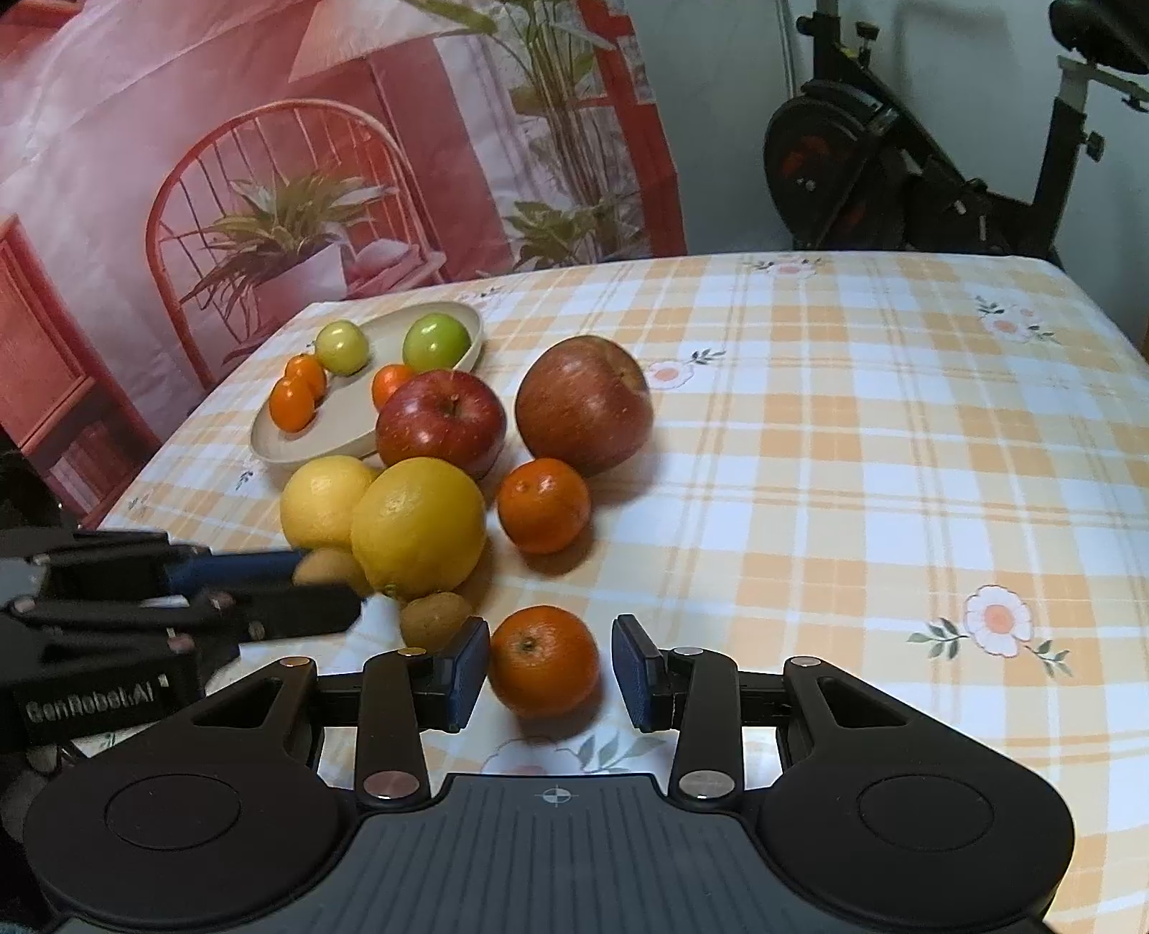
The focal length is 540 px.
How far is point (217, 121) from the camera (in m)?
0.481
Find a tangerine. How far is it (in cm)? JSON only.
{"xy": [543, 659], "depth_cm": 16.2}
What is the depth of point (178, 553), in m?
0.161
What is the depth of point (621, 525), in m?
0.232
